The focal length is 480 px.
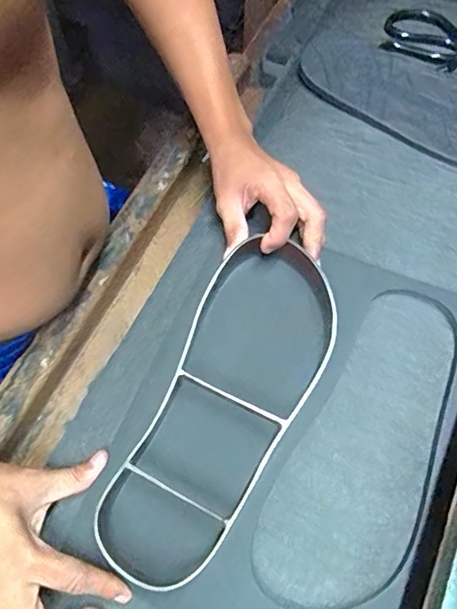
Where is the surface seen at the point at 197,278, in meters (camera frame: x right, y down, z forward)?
(-0.030, -0.025, 0.460)

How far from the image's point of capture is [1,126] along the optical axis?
0.288m

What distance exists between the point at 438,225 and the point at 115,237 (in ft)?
1.112

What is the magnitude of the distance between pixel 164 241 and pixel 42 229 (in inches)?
8.22

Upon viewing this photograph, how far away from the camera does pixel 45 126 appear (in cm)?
32.3

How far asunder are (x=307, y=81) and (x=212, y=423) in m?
0.405

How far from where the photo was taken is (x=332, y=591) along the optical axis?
0.364 meters

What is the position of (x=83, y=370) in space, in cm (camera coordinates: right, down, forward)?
(-15.2, 6.9, 50.0)

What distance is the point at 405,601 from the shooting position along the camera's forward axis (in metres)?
0.360

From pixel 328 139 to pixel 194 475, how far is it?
15.09 inches

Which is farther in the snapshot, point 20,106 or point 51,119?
point 51,119

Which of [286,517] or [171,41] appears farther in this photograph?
[171,41]

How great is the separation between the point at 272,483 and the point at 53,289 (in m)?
0.242

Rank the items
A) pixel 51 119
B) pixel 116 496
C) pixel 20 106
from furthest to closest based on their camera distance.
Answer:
pixel 116 496
pixel 51 119
pixel 20 106

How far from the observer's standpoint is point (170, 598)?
1.193 ft

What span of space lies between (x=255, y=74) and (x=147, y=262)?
318 millimetres

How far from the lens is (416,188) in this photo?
1.677ft

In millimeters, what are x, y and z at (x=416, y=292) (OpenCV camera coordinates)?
(180, -12, 459)

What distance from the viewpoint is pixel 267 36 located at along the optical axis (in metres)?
0.684

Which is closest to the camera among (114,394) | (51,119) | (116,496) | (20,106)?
(20,106)

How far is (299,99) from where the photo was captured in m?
0.557

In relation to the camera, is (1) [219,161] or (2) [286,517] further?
(1) [219,161]

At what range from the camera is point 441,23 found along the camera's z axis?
0.595m
